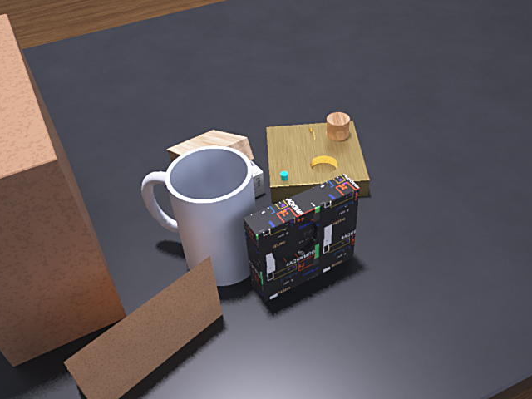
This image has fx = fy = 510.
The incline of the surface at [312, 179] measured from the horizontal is 1°.
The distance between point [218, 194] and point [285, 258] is 8.9cm.
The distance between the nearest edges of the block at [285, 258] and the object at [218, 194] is 1.0cm.
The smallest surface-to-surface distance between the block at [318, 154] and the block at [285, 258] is 5.9cm.
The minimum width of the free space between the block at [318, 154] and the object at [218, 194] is 4.6cm.
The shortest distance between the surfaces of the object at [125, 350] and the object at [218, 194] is 1.0cm.
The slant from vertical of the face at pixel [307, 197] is 90°.
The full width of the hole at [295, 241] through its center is 4.2cm.
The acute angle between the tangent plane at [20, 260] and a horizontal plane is 90°.
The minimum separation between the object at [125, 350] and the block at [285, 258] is 3.4cm.
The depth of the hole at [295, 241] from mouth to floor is 0.5cm.
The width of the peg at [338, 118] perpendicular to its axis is 2.4cm.
